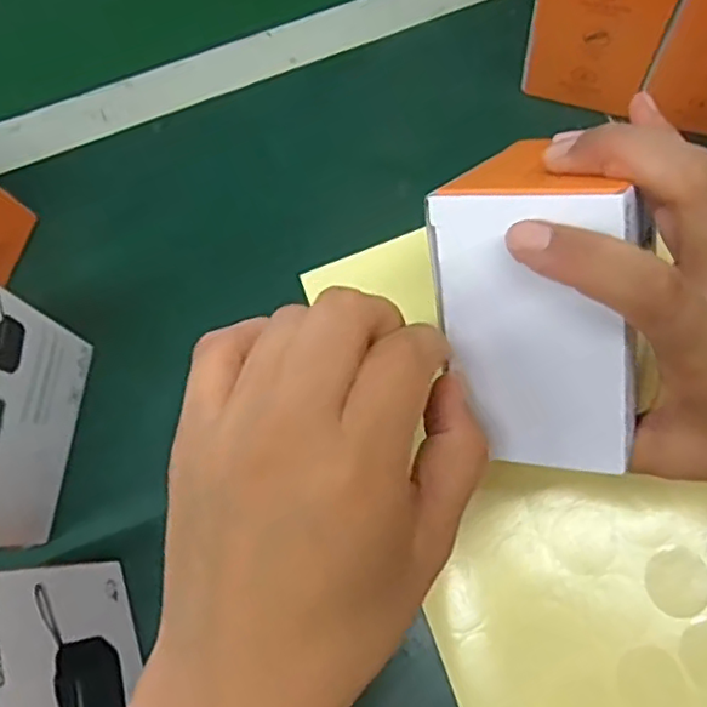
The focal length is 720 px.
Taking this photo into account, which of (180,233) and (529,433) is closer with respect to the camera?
(529,433)

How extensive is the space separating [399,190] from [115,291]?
0.525 feet

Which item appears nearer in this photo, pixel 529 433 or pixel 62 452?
pixel 529 433

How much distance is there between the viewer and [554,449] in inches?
9.86

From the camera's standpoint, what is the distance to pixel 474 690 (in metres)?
0.333

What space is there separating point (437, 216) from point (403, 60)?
0.214 metres

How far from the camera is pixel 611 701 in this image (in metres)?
0.321

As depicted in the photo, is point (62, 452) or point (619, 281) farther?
point (62, 452)

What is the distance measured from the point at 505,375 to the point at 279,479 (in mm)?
93

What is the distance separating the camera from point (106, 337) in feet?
1.276

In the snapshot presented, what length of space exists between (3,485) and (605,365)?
0.795 feet

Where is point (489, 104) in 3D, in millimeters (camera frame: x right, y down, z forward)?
(77, -142, 392)

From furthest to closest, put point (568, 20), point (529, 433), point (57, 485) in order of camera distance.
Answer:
point (57, 485) > point (568, 20) > point (529, 433)

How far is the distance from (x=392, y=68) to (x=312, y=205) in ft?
0.310

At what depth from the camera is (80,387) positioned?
14.87 inches

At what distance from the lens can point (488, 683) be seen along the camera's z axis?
1.094ft

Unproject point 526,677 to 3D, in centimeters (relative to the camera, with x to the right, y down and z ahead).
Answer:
(7.8, 14.2, 33.2)

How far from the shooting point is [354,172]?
15.83 inches

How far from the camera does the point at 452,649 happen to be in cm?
34.0

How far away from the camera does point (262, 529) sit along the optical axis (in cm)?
19.4

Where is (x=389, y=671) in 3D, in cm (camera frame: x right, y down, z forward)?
(1.8, 14.0, 34.1)

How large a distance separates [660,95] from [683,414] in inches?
7.63

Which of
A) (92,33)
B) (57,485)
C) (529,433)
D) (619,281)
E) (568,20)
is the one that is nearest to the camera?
(619,281)
